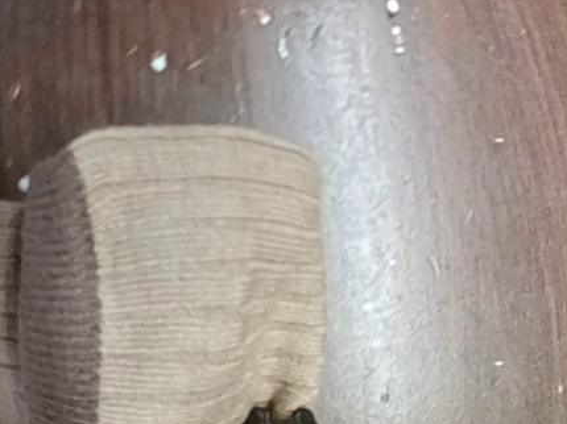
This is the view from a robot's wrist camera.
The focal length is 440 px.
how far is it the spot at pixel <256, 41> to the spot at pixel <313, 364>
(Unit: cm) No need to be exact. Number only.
8
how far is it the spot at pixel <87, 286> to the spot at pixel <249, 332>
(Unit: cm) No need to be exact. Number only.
3
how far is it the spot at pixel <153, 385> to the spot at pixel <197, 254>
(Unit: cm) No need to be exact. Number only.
2
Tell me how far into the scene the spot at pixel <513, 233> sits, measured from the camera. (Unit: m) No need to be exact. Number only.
0.12
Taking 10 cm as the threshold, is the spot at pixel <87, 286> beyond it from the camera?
no
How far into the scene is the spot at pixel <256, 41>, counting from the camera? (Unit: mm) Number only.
103
